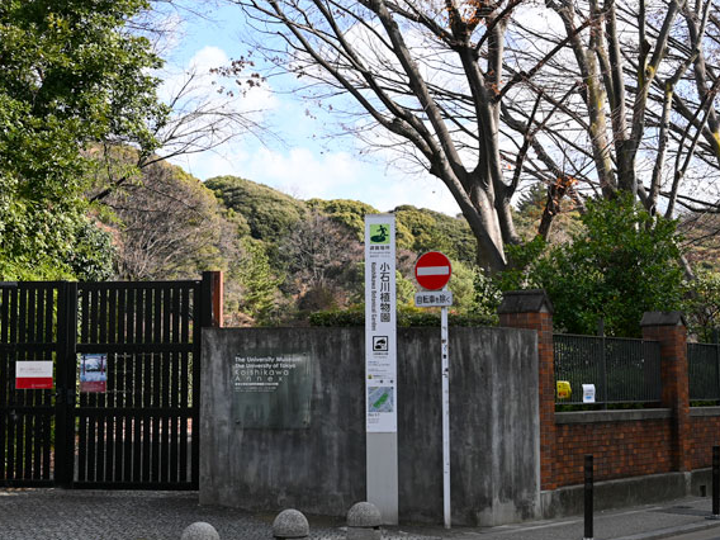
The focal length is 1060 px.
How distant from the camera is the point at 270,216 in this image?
6453cm

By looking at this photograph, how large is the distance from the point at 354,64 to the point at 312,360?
28.6ft

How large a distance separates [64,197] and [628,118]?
37.9 ft

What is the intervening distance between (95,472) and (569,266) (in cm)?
887

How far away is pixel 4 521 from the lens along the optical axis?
12.5m

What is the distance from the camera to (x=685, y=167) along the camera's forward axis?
2336 centimetres

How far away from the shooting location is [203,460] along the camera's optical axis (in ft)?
45.6

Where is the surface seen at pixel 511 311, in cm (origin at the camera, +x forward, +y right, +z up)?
(1415, 201, -55)

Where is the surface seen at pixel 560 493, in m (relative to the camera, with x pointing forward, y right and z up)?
(14.11, 2.65, -2.95)

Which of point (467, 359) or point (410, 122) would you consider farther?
point (410, 122)

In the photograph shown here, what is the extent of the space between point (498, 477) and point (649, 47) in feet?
41.6

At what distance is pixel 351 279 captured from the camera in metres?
58.9

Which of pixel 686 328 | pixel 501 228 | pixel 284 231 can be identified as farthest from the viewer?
pixel 284 231

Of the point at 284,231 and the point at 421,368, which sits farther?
the point at 284,231

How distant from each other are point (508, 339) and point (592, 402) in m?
2.56

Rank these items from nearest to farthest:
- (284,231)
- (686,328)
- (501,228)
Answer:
(686,328) → (501,228) → (284,231)

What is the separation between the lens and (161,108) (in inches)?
837

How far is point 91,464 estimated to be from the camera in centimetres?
1477

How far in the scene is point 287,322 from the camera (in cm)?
3658

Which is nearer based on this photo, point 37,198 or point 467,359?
point 467,359

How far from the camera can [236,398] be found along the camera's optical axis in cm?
1384

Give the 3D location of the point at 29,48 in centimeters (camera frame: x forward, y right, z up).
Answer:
(1830, -577, 386)

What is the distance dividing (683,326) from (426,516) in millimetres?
6750
